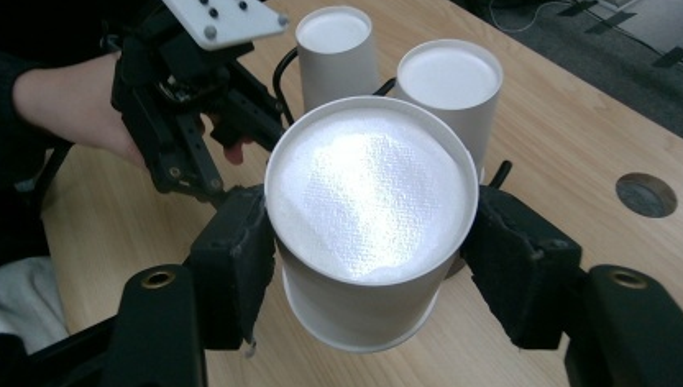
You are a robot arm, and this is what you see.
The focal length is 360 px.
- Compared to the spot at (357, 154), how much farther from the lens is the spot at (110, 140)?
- 142 millimeters
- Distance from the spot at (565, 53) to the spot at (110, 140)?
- 1630 millimeters
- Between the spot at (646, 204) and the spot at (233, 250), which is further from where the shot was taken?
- the spot at (646, 204)
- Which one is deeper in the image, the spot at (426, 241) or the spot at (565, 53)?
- the spot at (565, 53)
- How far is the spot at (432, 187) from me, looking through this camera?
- 89 millimeters
